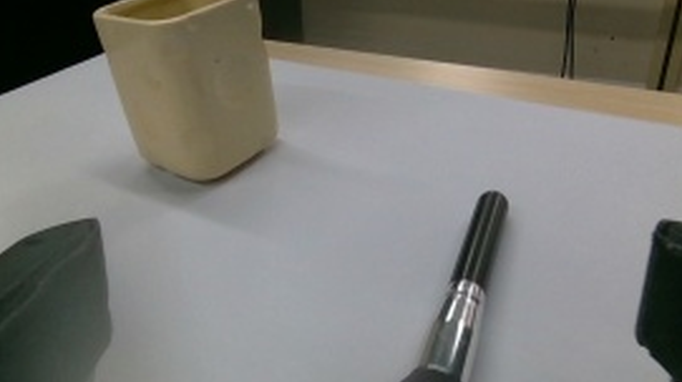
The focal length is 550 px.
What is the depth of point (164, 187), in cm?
36.4
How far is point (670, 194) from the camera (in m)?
0.291
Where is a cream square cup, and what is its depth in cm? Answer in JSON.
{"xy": [190, 79], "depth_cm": 31.5}
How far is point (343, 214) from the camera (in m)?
0.314
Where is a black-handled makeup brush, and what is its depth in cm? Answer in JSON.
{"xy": [451, 327], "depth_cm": 21.3}
